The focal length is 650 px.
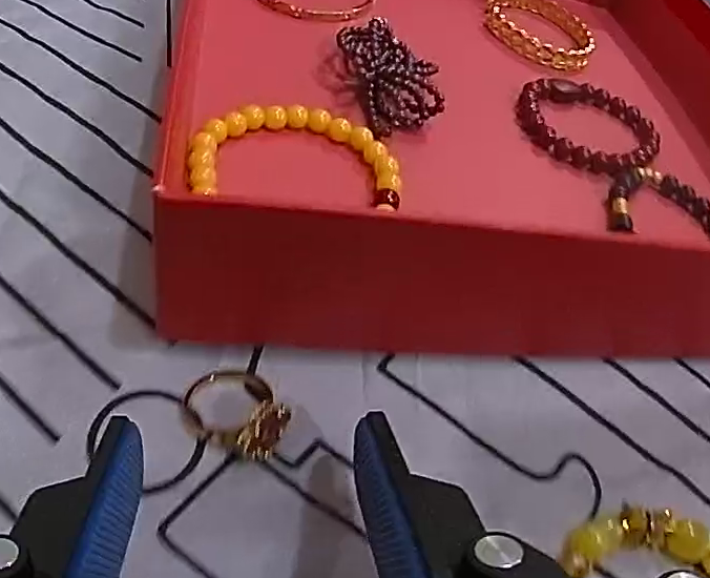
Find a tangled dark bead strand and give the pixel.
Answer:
[387, 71]

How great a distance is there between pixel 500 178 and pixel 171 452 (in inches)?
5.47

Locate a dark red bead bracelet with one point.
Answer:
(611, 135)

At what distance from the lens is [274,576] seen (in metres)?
0.121

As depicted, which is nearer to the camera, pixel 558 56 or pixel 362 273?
pixel 362 273

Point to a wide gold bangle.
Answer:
[540,26]

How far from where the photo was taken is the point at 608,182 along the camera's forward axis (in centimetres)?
22.6

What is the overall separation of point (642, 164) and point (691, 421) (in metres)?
0.108

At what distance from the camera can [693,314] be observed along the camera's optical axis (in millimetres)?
158

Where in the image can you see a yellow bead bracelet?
(653, 544)

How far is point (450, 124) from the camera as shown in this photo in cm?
22.3

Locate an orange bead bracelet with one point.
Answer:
(298,140)

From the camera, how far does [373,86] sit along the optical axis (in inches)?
8.54

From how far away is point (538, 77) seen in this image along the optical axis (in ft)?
0.862

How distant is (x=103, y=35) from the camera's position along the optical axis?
0.707 ft

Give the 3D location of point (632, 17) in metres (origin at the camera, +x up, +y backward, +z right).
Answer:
(0.148, -0.318, 0.162)

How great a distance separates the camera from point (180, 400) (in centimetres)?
13.9

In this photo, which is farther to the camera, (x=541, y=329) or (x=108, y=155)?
(x=108, y=155)

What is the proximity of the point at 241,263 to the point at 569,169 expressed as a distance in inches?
5.83

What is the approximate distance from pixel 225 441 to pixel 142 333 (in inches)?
1.32

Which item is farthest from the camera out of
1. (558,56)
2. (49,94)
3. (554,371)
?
(558,56)

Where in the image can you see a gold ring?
(238,413)

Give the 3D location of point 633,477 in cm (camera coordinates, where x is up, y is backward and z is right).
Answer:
(-4.9, -15.4, 7.5)
